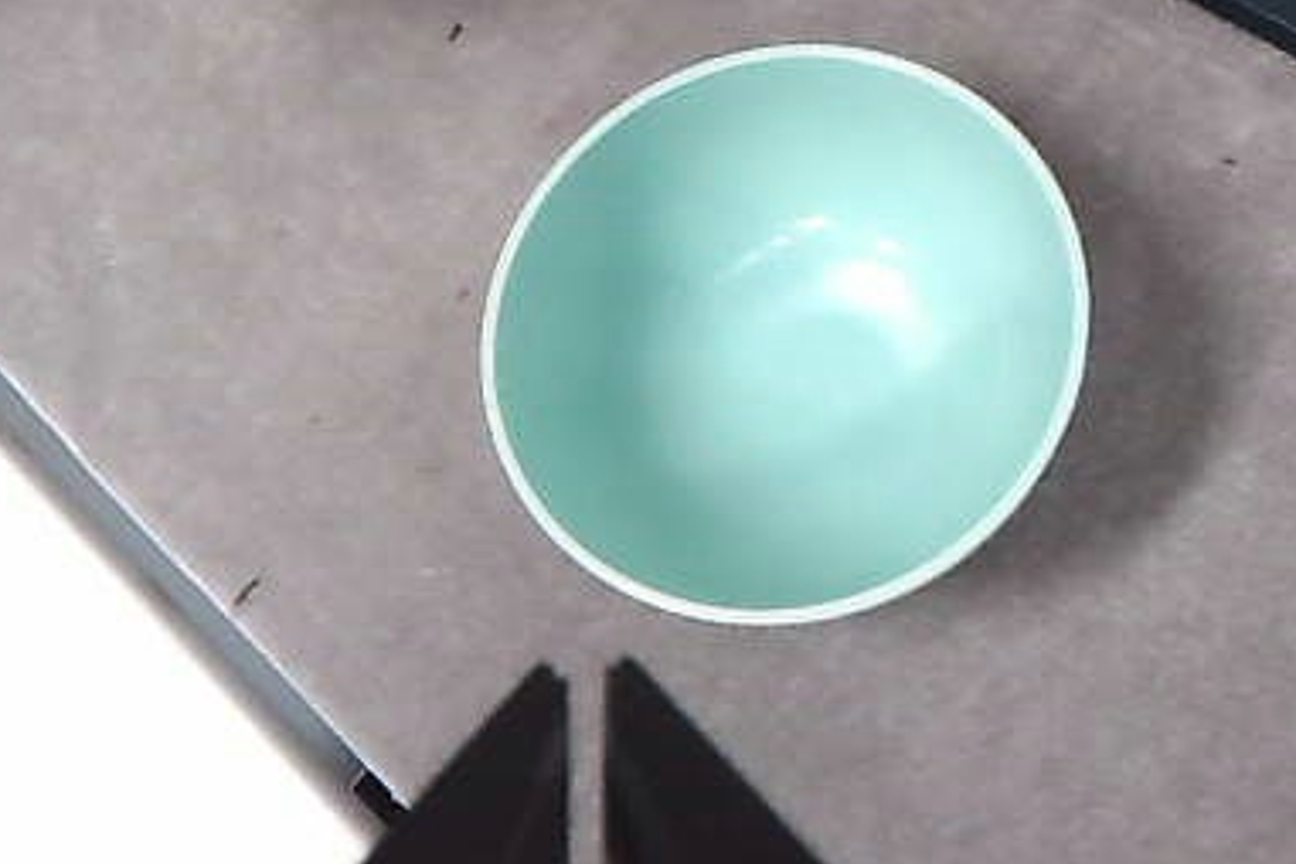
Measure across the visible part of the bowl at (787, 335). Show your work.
Physical size ≈ 11.5 cm
Opposite edges: (484, 333), (1086, 333)
Size in the image = 1086 − 484 = 602 px
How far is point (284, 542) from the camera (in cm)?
38.1
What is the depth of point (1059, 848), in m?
0.302
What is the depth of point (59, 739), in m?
0.382
